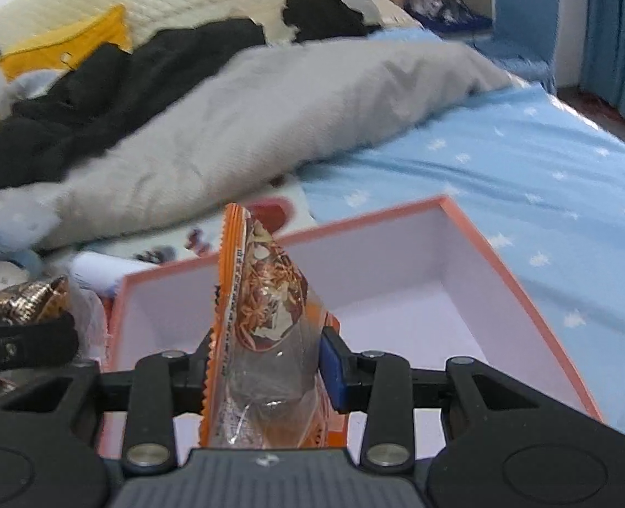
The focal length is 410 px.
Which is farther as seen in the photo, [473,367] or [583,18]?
[583,18]

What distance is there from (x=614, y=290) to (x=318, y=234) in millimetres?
359

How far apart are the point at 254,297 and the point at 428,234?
31.9 cm

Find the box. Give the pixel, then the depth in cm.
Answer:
[527, 308], 27.7 cm

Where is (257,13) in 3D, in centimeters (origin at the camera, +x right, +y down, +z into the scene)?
(-22.0, -106.3, 157.4)

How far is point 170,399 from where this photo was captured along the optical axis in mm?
72

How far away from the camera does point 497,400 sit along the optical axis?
80 millimetres

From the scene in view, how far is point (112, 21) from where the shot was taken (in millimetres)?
1335

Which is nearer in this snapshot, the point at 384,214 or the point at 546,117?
the point at 384,214

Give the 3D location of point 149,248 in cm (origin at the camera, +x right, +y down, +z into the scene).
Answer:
(-23.8, -0.7, 56.7)

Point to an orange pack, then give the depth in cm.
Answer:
(263, 306), 12.1 cm

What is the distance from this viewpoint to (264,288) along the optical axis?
4.88 inches

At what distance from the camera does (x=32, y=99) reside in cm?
70.6

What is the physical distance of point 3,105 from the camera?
1.056 m

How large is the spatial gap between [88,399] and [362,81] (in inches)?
25.82

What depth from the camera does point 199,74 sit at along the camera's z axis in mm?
757

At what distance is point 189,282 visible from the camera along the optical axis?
0.387 metres

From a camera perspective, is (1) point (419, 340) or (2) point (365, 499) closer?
(2) point (365, 499)

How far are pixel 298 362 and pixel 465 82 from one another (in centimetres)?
75.2
